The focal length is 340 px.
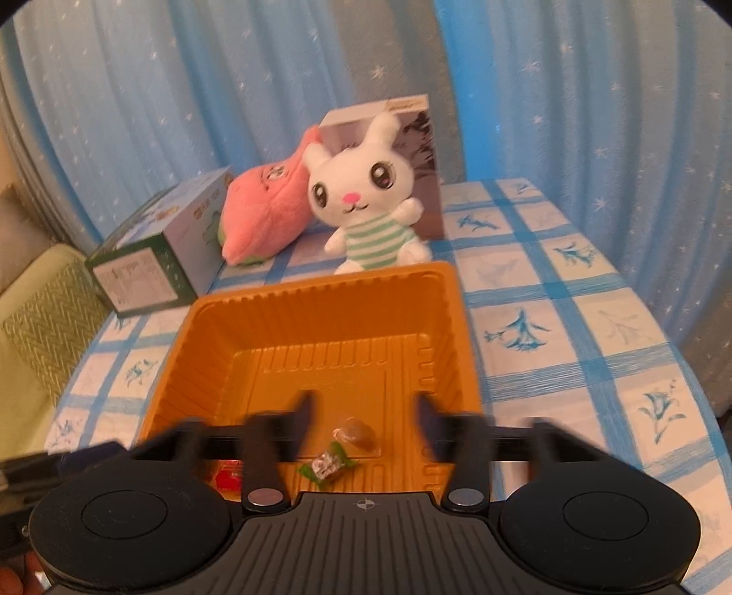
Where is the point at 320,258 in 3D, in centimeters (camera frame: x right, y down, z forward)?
(-6.3, -8.3, 48.3)

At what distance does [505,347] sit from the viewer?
303 mm

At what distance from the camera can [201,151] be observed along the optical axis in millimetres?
672

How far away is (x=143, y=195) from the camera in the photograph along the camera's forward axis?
84.7 centimetres

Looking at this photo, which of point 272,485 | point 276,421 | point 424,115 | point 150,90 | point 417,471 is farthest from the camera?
point 150,90

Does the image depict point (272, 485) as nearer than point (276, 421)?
Yes

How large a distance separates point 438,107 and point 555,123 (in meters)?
0.213

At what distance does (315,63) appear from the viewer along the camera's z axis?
20.90 inches

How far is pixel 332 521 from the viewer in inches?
2.02

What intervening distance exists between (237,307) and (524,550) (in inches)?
13.27

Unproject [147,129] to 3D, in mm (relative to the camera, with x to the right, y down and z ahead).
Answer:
(-552, -476, 643)

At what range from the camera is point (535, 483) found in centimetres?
5.7

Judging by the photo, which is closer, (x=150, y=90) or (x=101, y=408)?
(x=101, y=408)

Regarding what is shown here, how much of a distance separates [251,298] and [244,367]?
0.078 meters

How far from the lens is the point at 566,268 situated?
357 mm

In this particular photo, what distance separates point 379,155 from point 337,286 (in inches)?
5.88

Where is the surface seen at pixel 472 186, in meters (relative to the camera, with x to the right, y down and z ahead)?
(0.193, -0.235, 0.563)

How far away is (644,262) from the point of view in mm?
539

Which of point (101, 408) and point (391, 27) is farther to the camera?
point (391, 27)

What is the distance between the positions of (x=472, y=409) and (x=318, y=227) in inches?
17.02

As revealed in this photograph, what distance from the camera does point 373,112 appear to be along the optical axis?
35.8 cm

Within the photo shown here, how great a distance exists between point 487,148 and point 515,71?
16.5cm

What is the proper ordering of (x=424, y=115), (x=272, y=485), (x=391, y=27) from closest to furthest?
1. (x=272, y=485)
2. (x=424, y=115)
3. (x=391, y=27)
